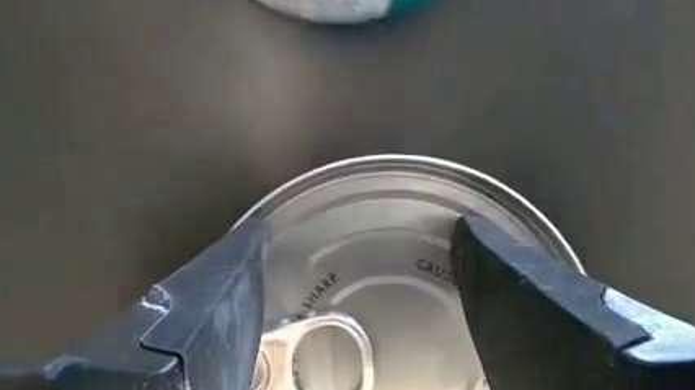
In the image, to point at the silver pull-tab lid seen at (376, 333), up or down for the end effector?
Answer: Down
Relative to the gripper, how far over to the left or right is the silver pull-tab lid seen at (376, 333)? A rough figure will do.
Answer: Right: 1mm
